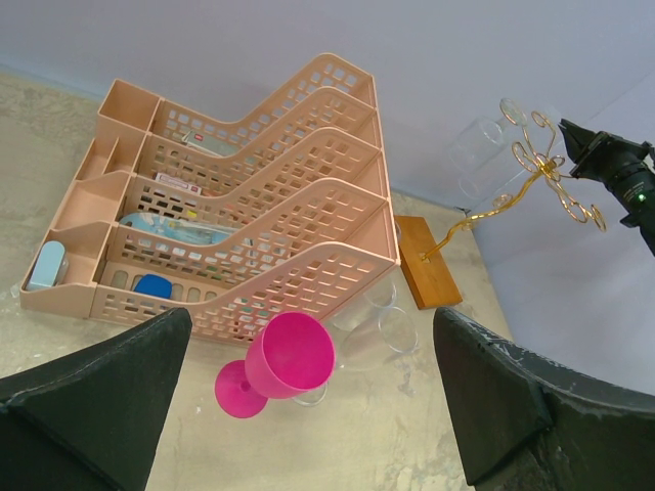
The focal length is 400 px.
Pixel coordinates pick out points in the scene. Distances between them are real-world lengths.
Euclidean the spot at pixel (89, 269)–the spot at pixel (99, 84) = 13.4 inches
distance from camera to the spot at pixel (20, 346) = 16.6 inches
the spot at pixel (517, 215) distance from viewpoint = 38.6 inches
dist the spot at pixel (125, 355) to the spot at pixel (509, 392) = 3.6 inches
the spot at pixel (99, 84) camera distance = 25.2 inches
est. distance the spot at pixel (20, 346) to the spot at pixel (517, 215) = 38.9 inches
